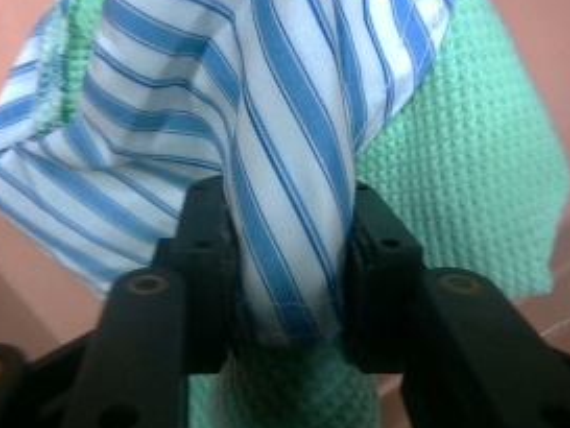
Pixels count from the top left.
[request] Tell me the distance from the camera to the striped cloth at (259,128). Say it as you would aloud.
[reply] eight centimetres
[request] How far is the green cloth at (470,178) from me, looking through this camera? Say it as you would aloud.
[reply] ten centimetres
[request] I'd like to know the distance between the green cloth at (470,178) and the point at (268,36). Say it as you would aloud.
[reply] five centimetres
